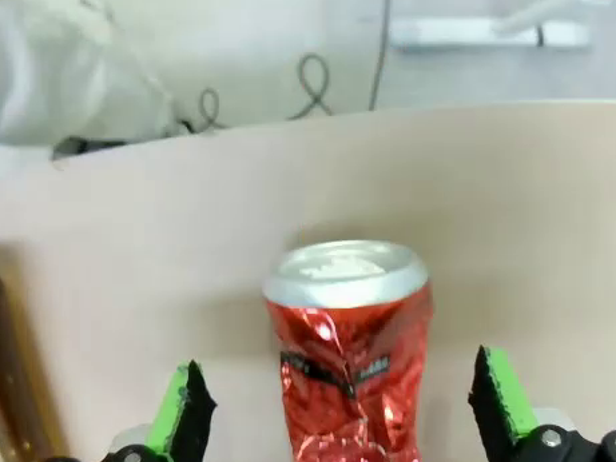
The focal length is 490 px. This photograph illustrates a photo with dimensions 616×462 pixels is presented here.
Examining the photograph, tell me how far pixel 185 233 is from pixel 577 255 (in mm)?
145

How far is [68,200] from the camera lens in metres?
0.16

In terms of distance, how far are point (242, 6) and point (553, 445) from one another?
0.92 meters

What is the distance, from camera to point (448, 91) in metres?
0.89

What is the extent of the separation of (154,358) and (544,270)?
15.0cm

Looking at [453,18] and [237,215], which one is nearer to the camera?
[237,215]

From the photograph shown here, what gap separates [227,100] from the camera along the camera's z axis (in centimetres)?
88.3

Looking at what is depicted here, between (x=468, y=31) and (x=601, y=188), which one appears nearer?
(x=601, y=188)

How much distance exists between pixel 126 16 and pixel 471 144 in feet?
2.88

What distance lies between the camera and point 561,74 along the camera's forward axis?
879 millimetres

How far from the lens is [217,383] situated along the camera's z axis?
175mm

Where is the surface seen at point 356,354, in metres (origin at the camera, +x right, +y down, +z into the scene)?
(0.013, 0.033, 0.125)

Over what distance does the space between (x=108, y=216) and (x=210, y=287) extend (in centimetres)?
4.5

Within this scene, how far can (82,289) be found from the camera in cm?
16.8

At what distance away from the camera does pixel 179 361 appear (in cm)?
17.3

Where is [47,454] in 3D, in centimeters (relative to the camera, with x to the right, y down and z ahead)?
(-11.5, 9.6, 17.5)

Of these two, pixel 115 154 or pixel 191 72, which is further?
pixel 191 72

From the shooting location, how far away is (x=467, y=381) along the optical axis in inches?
6.82

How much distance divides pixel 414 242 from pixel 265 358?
6.8cm

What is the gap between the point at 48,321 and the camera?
0.17m

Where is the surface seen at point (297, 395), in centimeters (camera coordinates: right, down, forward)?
(-0.3, 4.7, 13.3)
